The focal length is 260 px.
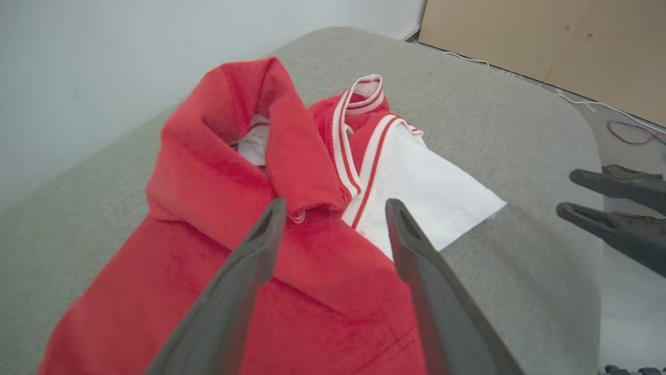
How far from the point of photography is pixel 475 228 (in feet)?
0.691

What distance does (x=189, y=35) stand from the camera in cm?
39.7

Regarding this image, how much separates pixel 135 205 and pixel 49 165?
0.233 metres

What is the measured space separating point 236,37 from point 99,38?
0.213 m

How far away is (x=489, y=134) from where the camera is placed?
0.294 m

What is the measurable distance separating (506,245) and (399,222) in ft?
0.569

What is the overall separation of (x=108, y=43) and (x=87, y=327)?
34.9 cm

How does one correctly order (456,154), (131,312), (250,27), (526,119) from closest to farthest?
(131,312)
(456,154)
(526,119)
(250,27)

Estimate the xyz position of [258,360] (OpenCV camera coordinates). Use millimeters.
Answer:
(-42, 107, 148)

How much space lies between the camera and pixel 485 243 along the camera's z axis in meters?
0.203

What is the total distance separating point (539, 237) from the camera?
8.44 inches

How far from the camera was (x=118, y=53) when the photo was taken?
1.094 ft

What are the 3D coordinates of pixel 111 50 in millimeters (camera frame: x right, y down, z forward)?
(-292, -175, 326)

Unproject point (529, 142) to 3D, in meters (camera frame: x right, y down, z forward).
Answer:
(0.235, -0.045, 0.292)

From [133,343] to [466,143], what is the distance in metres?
0.331

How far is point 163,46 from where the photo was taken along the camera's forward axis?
375 millimetres

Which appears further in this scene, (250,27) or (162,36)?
(250,27)

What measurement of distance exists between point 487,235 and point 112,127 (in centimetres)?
49.7

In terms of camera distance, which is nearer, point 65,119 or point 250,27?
point 65,119

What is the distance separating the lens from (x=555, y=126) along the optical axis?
321 millimetres

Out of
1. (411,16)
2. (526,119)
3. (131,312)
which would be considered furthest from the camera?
(411,16)

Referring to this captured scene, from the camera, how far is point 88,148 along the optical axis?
35.2 centimetres

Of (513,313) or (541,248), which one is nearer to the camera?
(513,313)
